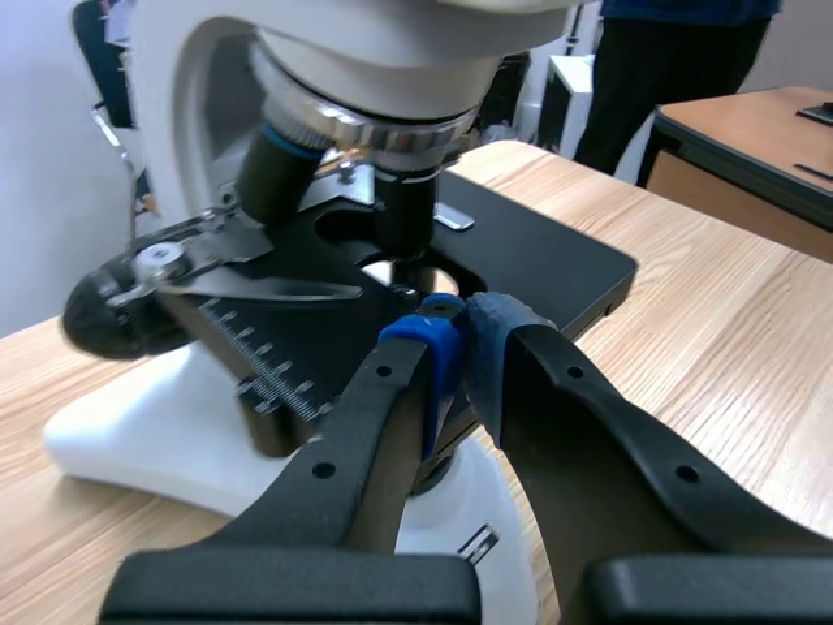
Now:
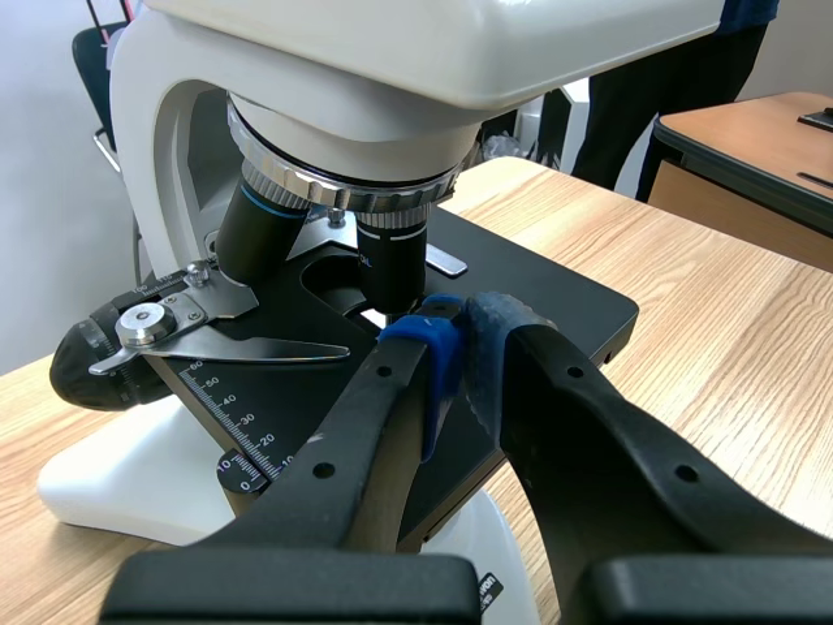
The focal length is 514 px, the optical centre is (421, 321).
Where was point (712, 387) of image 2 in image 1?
[704, 365]
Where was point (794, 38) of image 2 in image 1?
[796, 34]
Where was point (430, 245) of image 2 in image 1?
[438, 201]
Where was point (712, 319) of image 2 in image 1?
[706, 301]
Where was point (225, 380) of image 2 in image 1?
[242, 315]
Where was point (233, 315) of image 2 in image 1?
[248, 258]
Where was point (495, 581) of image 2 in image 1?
[491, 533]
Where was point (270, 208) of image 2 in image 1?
[289, 148]
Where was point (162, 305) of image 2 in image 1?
[179, 245]
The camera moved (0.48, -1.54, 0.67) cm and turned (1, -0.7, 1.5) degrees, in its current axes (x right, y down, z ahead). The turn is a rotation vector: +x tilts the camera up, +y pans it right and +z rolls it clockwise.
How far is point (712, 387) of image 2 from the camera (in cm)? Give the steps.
Match in image 1: (704, 365)
Lens distortion: small
With the camera's turn undone = (704, 365) rotated by (-1, 0.7, -1.5) degrees = (714, 367)
Shift in y = 367 - 387 = -20 px
Pixels from centre = 367 - 321 = 46 px
Depth = (focal length × move down - pixels from centre × move ahead) / shift = (514 × (-1.54) - 46 × 0.67) / (-20) = (-791.56 - 30.82) / (-20) = -822.38 / (-20) = 41.1 cm
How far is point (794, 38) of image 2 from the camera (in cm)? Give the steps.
Match in image 1: (796, 34)
Lens distortion: small
With the camera's turn undone = (796, 34) rotated by (-1, 0.7, -1.5) degrees = (794, 33)
Shift in y = 33 - 38 = -5 px, too small to triangulate
Depth by eye ≈ 160.7 cm
